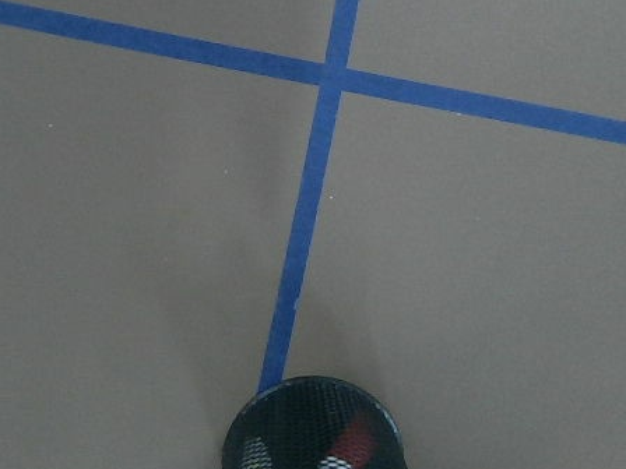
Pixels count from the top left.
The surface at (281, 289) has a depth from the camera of 29.2 centimetres.
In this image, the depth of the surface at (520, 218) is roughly 29.1 centimetres.
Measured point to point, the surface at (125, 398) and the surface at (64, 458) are 4.0 centimetres apart.
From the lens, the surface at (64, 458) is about 29.9 centimetres away.
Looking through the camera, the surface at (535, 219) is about 29.2 centimetres away.
